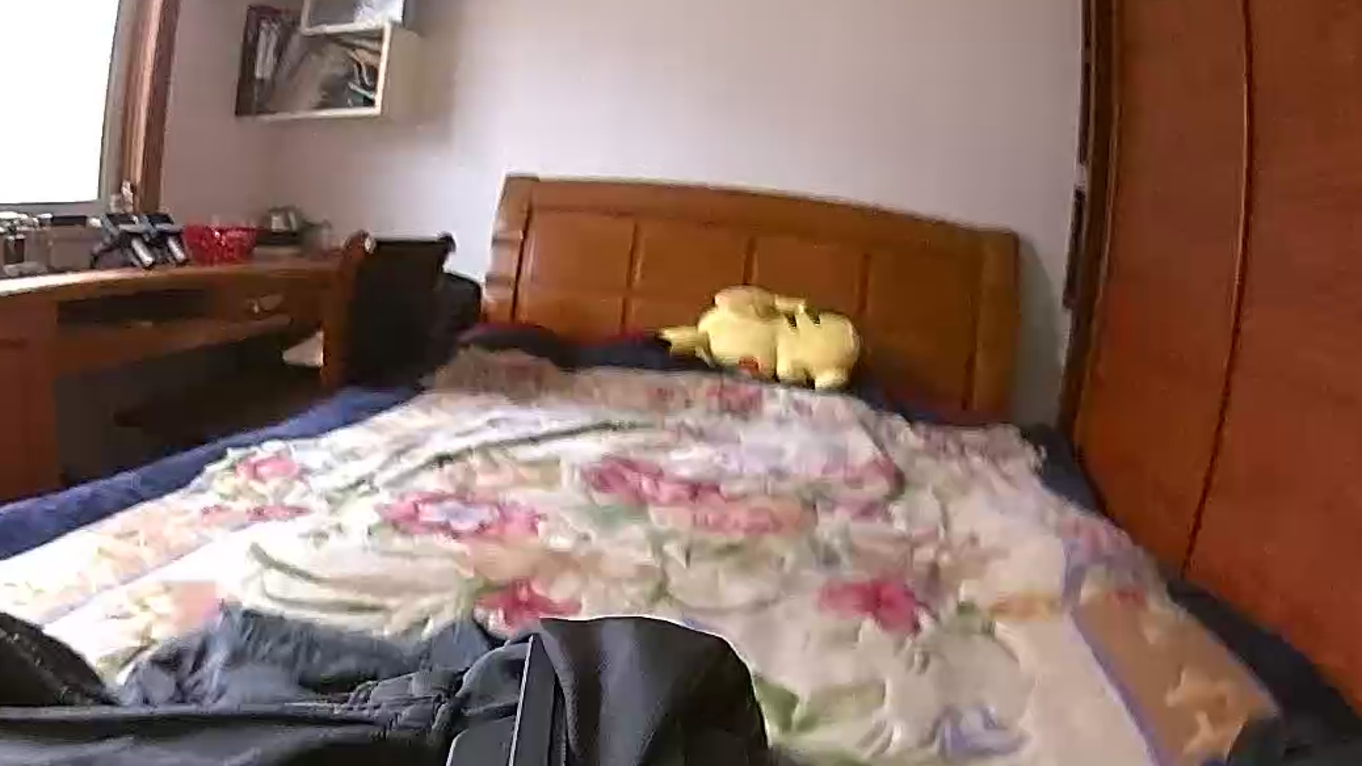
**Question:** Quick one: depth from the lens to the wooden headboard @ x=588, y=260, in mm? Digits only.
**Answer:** 2118

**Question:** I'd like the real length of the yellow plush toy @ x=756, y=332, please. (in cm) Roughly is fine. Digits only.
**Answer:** 37

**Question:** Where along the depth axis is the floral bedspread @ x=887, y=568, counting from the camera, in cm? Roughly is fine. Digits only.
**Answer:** 95

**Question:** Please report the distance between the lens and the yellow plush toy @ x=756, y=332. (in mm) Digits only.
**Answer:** 1857

